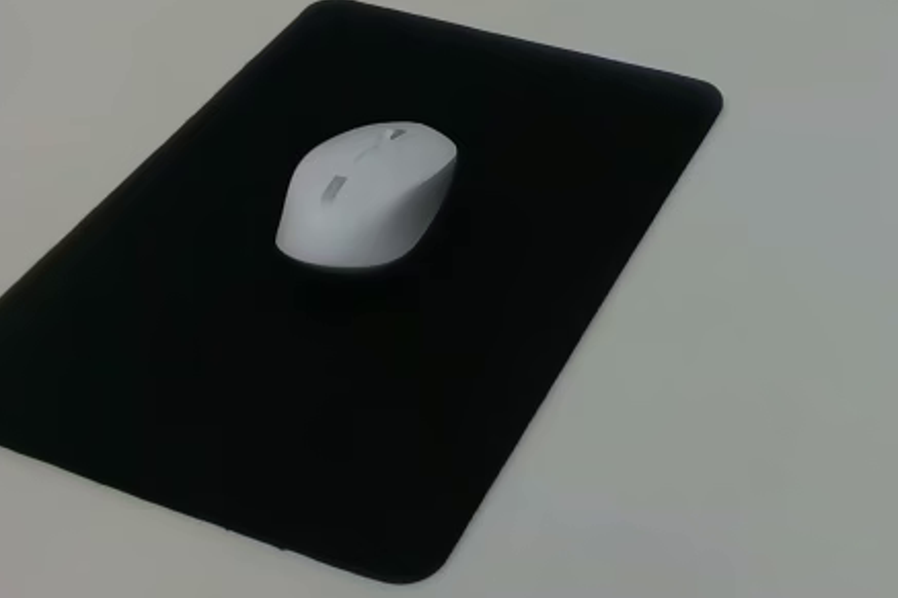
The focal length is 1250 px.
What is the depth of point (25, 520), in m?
0.459
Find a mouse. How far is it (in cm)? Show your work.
Position in the image: (366, 194)
Endpoints: (292, 176), (436, 212)
Size in the image = √((436 - 292)² + (212 - 176)²) = 148 px
Real size ≈ 6.2 cm
Depth = focal length · real size / size in the image = 1250 · 6.2 / 148 = 52.4 cm
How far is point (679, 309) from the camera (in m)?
0.520
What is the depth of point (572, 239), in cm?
54.8
